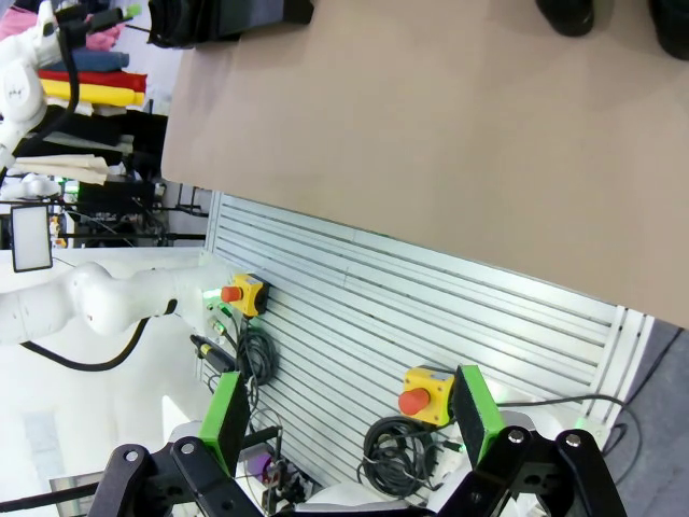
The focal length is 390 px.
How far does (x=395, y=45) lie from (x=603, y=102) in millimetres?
297

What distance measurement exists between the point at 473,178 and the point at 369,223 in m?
0.161

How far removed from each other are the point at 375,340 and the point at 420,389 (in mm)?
161

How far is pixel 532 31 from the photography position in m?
0.370

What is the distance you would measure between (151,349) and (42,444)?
27.66 inches

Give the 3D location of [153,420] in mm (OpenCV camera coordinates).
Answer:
(-903, 723, 1605)

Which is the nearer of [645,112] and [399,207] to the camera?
[645,112]

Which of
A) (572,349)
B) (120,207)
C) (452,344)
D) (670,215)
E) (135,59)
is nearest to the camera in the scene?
(670,215)

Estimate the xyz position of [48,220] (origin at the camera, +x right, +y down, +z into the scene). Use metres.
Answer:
(-0.836, -0.133, 0.880)

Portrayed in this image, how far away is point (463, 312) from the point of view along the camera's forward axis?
59.9cm

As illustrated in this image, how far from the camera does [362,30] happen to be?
1.731ft

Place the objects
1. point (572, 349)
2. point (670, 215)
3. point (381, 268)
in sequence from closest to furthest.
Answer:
1. point (670, 215)
2. point (572, 349)
3. point (381, 268)

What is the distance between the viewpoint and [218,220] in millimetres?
1037

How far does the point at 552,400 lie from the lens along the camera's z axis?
1.592ft

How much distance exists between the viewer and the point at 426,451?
24.43 inches

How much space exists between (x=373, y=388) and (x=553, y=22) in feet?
2.169

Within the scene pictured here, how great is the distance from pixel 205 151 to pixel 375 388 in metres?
0.621

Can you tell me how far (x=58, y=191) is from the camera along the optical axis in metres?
2.435

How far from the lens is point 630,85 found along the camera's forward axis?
0.307 m

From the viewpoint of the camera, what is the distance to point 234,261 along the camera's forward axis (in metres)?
0.991

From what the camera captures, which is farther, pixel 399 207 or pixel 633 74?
pixel 399 207

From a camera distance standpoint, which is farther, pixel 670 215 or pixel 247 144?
pixel 247 144

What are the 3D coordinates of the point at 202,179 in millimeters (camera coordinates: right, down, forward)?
(-317, -197, 826)
